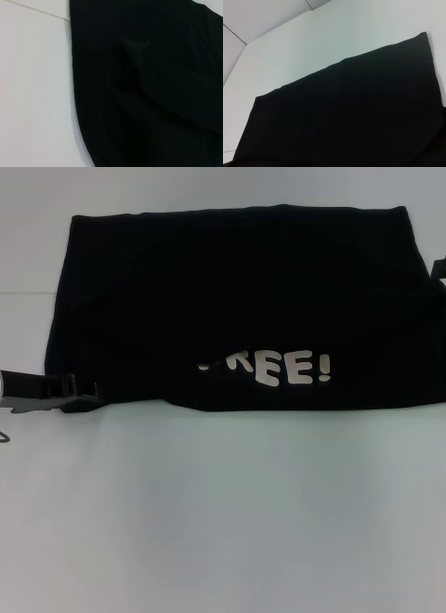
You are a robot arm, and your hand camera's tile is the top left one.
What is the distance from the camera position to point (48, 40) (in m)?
0.241

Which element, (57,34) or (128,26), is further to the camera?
(128,26)

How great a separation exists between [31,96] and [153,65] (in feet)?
0.568

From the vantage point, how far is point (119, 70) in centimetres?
26.1

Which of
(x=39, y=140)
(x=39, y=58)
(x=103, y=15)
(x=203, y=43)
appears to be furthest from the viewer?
(x=203, y=43)

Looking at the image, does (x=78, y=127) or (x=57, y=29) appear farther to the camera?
(x=57, y=29)

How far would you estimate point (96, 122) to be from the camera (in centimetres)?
20.7

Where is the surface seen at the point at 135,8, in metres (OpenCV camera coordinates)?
(0.045, -0.129, 0.360)

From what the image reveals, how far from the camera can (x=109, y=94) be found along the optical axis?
23.2 cm

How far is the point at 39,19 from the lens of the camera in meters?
0.253

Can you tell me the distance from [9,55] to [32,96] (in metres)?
0.049

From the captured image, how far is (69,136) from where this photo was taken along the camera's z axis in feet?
0.630

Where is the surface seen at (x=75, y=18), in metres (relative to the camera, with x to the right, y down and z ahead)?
(-0.044, -0.086, 0.277)

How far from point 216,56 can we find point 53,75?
1.068ft

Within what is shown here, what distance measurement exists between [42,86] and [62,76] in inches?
0.97

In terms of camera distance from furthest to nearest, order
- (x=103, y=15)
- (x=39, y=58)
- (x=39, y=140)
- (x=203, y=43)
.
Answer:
(x=203, y=43) → (x=103, y=15) → (x=39, y=58) → (x=39, y=140)

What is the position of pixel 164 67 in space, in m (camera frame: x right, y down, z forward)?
(0.081, -0.025, 0.308)

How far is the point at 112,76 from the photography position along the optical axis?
0.825 feet

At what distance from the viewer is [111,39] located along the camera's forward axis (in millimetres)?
286

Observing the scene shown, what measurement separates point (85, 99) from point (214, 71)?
26.1cm

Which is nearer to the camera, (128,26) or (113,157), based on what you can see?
(113,157)

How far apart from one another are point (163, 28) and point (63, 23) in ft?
0.603

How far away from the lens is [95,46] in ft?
0.862
